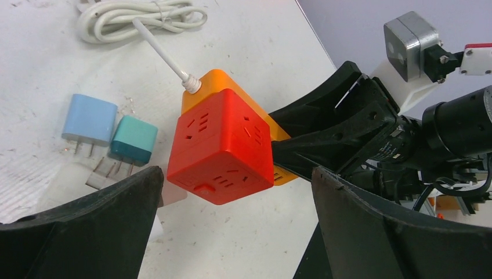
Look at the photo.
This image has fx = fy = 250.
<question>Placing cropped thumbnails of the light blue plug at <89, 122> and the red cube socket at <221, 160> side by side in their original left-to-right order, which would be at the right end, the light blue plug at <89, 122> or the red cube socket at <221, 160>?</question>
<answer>The red cube socket</answer>
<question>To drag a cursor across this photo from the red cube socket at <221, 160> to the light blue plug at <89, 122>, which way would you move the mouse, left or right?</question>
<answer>Left</answer>
